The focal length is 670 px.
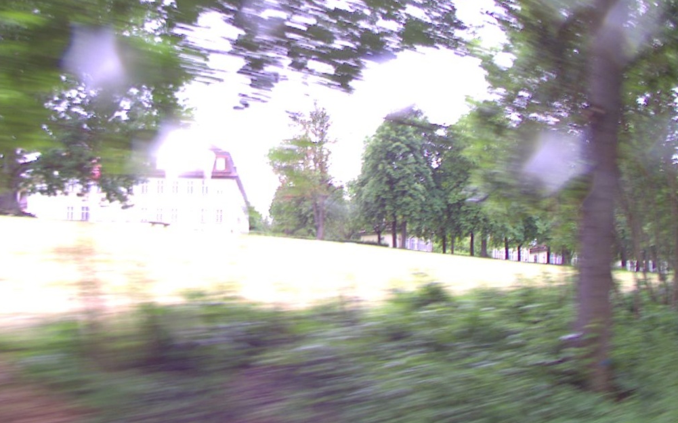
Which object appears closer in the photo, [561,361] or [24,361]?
[24,361]

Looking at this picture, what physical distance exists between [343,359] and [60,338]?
2781mm

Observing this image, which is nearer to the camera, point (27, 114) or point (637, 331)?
point (27, 114)

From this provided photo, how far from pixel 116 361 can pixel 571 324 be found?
19.0 feet

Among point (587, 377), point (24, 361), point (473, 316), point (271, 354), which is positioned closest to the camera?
point (24, 361)

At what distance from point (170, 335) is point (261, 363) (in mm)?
1061

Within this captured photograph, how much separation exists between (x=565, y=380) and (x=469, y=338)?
1.30 m

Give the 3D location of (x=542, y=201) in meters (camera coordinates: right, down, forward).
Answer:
(4.13, -0.18, 14.29)

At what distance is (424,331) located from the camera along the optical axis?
8.04 m

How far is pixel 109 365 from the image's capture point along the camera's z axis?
6.13 meters

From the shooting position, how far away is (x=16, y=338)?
6370mm

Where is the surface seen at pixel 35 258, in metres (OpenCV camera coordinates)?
(-8.04, 1.18, 17.12)

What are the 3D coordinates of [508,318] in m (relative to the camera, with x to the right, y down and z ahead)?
(2.43, 1.50, 9.94)

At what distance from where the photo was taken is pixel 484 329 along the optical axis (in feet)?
29.6

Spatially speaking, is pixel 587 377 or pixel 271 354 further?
pixel 587 377

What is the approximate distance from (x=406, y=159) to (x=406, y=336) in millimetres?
65923

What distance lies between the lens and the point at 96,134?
22.6ft

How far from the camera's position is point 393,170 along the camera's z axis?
240 feet

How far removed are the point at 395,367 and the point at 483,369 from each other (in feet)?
3.78

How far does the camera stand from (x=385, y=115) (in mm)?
6737

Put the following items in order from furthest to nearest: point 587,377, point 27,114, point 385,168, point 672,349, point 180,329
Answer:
point 385,168 > point 672,349 > point 587,377 > point 27,114 > point 180,329

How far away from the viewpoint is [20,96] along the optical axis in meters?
7.23

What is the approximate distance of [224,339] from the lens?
6.82 meters
